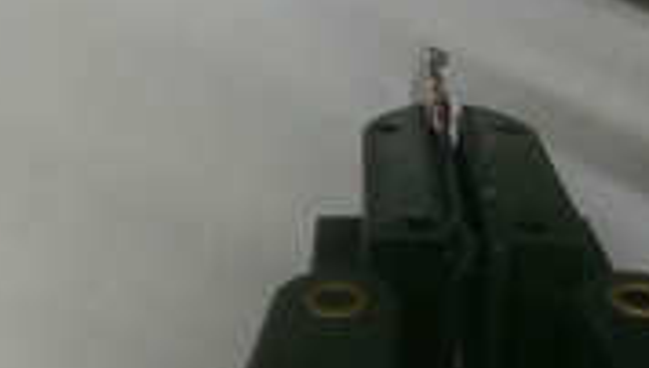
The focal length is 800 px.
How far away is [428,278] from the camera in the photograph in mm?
80

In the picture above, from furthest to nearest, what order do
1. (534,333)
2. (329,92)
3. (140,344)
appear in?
(329,92) > (140,344) > (534,333)

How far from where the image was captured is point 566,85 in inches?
5.62

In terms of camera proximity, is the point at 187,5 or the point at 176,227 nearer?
the point at 176,227

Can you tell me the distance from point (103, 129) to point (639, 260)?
0.307ft

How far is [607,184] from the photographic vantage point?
0.13 meters

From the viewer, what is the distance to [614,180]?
0.13 m

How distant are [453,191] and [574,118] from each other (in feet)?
0.18

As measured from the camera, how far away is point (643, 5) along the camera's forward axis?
14.7 cm

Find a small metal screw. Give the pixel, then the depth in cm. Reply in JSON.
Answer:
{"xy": [432, 85], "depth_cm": 12.0}

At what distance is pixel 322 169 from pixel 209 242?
0.074ft

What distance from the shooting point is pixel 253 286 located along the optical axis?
0.417 ft

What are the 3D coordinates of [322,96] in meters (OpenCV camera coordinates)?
(0.000, -0.016, 0.143)

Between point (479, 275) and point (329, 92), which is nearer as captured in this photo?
point (479, 275)

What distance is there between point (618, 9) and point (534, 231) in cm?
8.9

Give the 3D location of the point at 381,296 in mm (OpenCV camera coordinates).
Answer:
(5, 10, 74)

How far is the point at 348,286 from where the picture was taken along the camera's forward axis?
7.6cm

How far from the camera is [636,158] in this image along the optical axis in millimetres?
135
